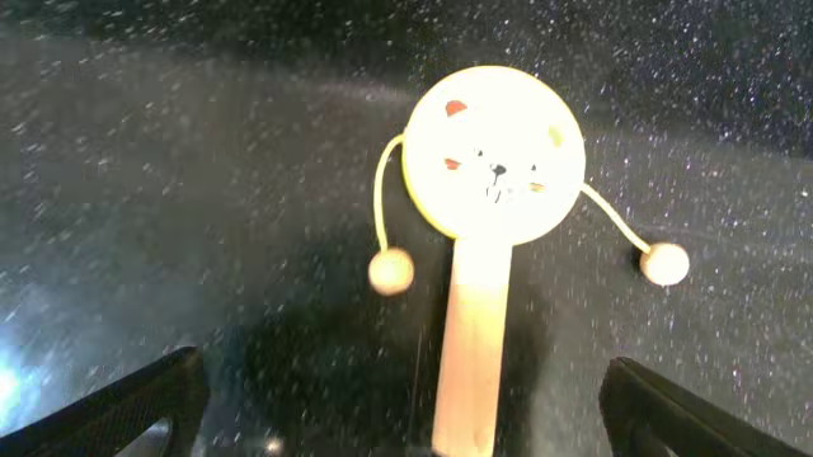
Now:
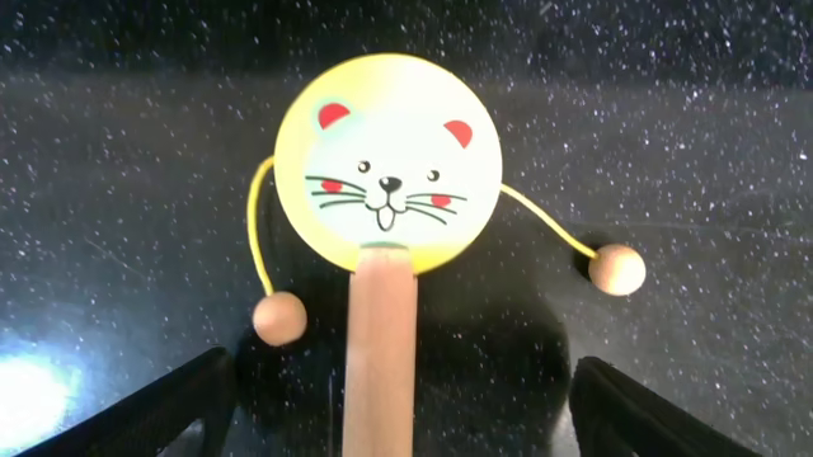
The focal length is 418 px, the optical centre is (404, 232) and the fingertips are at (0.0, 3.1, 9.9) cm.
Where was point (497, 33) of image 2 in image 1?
[579, 65]
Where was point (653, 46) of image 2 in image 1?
[696, 93]
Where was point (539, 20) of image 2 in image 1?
[612, 60]
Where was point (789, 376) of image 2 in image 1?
[790, 370]
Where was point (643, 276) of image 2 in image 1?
[684, 269]
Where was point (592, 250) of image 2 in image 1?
[647, 246]
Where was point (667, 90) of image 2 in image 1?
[705, 128]
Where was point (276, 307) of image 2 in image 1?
[393, 262]
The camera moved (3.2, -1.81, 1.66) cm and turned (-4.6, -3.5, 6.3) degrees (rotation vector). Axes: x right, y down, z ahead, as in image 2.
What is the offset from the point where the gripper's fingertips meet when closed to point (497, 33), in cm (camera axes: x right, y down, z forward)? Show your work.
Same point in image 1: (579, 65)
Lens distortion: small
Without the rotation = (579, 65) rotated by (4.6, 3.5, -6.3) degrees = (595, -2)
Disparity in x = 595 - 497 = 98 px
Pixels from centre = 595 - 404 = 191 px
Depth = (focal length × move right - pixels from centre × move ahead) / disparity = (418 × 3.2 - 191 × 1.66) / 98 = (1337.6 - 317.06) / 98 = 1020.54 / 98 = 10.4 cm
Right of the camera = (x - centre x) × depth / focal length = (497 - 404) × 10.4 / 418 = 2.3 cm
Down from the camera = (y - centre y) × depth / focal length = (33 - 232) × 10.4 / 418 = -5.0 cm
From the fingertips = (right, down, depth) - fingertips = (2.3, -5.0, 10.4) - (0.0, 3.1, 9.9) = (2.3, -8.1, 0.5) cm
Would the fingertips close on that exact spot? no
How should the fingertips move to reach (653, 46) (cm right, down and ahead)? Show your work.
Same point in image 1: (696, 93)
Lens distortion: small
Without the rotation = (696, 93) rotated by (4.6, 3.5, -6.3) degrees = (726, 11)
Disparity in x = 726 - 653 = 73 px
Pixels from centre = 726 - 404 = 322 px
Depth = (focal length × move right - pixels from centre × move ahead) / disparity = (418 × 3.2 - 322 × 1.66) / 73 = (1337.6 - 534.52) / 73 = 803.08 / 73 = 11.0 cm
Right of the camera = (x - centre x) × depth / focal length = (653 - 404) × 11.0 / 418 = 6.6 cm
Down from the camera = (y - centre y) × depth / focal length = (46 - 232) × 11.0 / 418 = -4.9 cm
From the fingertips = (right, down, depth) - fingertips = (6.6, -4.9, 11.0) - (0.0, 3.1, 9.9) = (6.6, -8.0, 1.1) cm
Would the fingertips close on that exact spot? no
